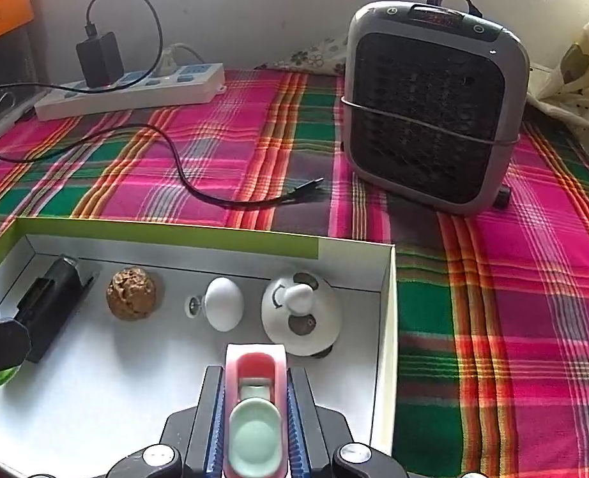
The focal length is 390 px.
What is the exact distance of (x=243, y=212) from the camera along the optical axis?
10.35 inches

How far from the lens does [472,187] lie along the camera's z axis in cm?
23.2

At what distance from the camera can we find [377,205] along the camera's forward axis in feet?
0.881

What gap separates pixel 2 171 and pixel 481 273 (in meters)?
0.459

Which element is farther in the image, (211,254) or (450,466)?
(211,254)

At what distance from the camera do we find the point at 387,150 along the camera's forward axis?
9.91 inches

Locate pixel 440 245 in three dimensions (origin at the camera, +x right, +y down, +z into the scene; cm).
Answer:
(9.4, 0.3, 24.1)

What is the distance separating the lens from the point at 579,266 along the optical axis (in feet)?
0.748

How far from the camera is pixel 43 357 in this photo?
177 mm

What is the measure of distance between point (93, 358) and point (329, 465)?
0.507 feet

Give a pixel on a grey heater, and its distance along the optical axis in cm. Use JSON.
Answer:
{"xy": [436, 104], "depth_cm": 21.7}

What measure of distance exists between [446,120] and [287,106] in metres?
0.214

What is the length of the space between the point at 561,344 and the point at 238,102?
374 millimetres

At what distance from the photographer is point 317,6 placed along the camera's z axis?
46.4cm

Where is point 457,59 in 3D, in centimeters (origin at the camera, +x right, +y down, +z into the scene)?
(9.4, -10.3, 19.3)

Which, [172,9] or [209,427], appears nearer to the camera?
[209,427]

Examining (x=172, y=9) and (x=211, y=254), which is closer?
(x=211, y=254)

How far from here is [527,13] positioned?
1.325ft
